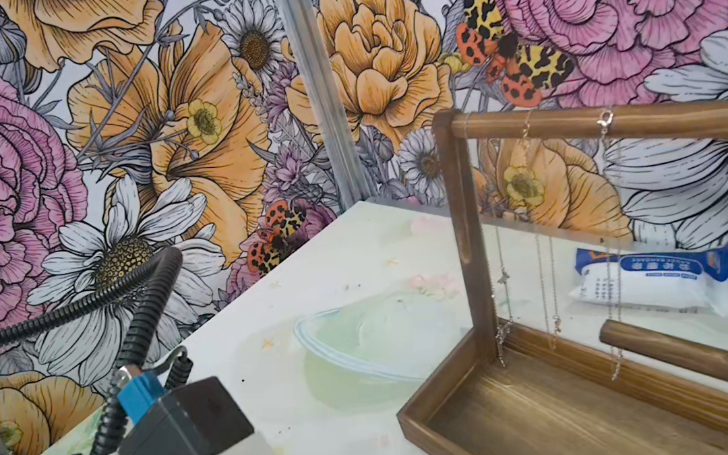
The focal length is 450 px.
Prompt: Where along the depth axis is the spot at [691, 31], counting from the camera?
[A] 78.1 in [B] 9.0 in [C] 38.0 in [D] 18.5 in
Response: [D]

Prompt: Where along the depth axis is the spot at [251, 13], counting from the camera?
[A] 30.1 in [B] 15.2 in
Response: [A]

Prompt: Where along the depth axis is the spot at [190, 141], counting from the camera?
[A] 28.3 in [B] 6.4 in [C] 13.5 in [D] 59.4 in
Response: [A]

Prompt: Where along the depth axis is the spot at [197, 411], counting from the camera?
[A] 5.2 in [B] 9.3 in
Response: [A]

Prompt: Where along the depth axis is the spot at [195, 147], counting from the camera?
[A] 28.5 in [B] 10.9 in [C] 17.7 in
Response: [A]

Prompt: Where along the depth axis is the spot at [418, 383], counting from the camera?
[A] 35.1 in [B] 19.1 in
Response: [B]

